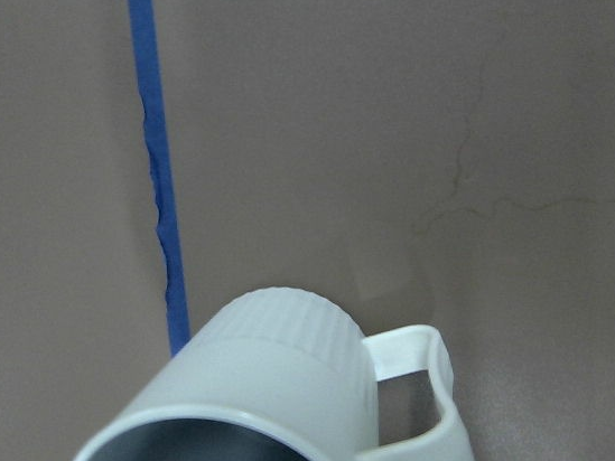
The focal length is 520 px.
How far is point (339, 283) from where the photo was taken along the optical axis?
0.211 m

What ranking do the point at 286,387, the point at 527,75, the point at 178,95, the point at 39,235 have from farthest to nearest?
the point at 39,235 > the point at 178,95 > the point at 527,75 > the point at 286,387

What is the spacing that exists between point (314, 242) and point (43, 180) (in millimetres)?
120

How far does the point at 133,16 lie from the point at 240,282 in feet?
0.374

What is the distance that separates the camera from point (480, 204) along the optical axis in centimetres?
19.6

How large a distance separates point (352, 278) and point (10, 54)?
0.551ft

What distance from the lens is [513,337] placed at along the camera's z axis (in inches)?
8.07

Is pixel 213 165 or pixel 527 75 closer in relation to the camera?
pixel 527 75

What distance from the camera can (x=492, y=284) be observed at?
0.663ft

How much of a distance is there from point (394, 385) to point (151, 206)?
126 millimetres

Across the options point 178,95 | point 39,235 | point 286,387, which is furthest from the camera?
point 39,235

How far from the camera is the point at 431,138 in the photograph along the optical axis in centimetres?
19.4

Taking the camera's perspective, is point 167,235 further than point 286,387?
Yes

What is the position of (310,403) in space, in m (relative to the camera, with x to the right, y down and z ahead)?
(0.001, 0.047, 0.141)

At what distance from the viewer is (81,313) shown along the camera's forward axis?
23.3cm

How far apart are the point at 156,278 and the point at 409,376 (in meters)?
0.115

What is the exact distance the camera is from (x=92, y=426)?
0.245 m

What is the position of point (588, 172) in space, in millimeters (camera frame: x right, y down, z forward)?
(103, -21, 188)

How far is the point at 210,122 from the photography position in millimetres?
206

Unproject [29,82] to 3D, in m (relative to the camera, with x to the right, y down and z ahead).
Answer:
(-0.115, -0.061, 0.214)

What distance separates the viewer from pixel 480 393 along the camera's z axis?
21.2 centimetres

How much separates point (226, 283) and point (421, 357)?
8.5 centimetres

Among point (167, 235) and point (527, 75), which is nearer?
point (527, 75)
